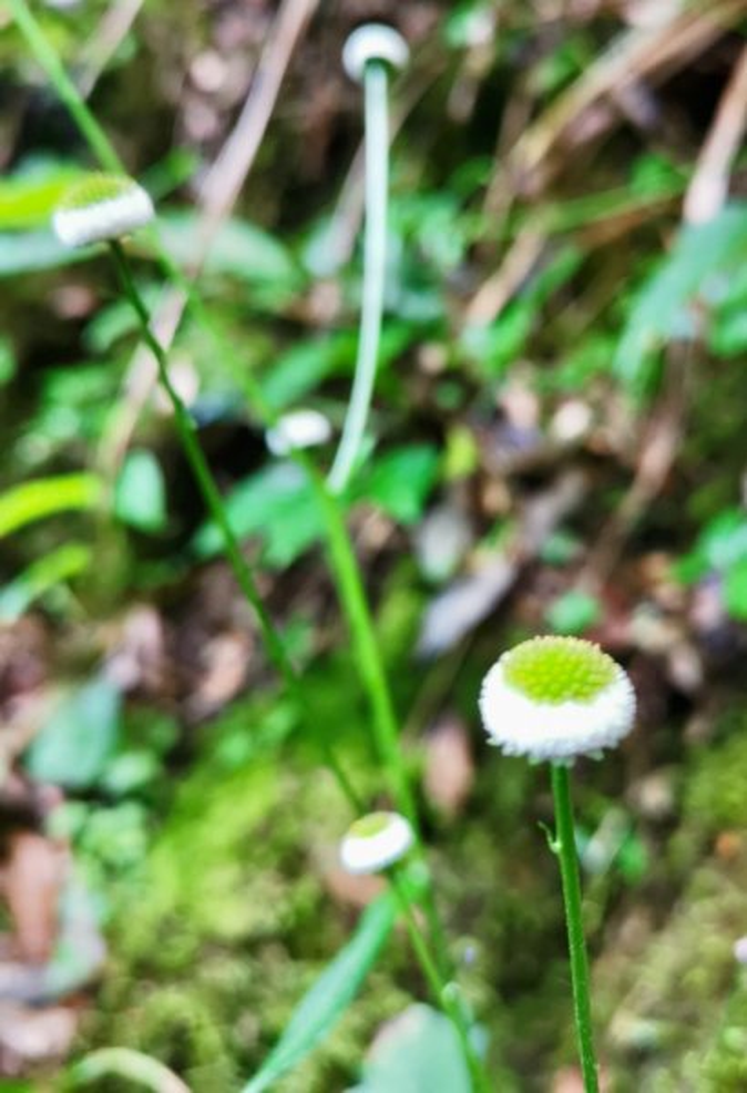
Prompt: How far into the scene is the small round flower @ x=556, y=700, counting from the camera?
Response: 3.7 in.

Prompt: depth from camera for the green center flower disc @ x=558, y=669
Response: 3.8 in.

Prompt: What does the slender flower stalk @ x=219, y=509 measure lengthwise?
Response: 1.6 in.

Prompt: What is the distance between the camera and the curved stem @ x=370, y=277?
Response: 6.0 in.

